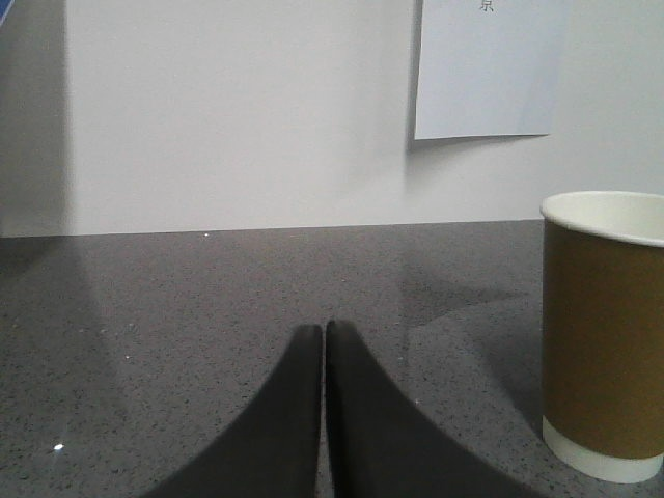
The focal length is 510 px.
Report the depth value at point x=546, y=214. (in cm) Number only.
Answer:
25.9
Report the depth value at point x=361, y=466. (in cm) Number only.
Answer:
6.5
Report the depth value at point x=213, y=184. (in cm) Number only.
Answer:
65.1
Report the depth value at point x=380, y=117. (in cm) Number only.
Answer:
63.8
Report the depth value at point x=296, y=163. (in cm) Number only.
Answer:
65.0
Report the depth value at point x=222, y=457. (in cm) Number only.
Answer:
6.7
